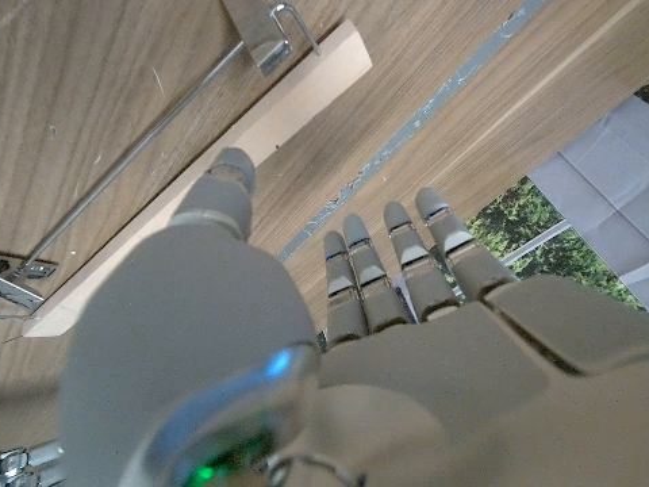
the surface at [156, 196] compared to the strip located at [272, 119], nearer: the strip located at [272, 119]
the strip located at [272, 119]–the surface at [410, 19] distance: 4.4 inches
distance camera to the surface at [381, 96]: 9.4 inches
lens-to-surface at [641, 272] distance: 13.3 inches
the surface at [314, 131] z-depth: 9.5 inches
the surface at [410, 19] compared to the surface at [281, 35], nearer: the surface at [281, 35]
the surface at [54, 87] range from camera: 6.5 inches
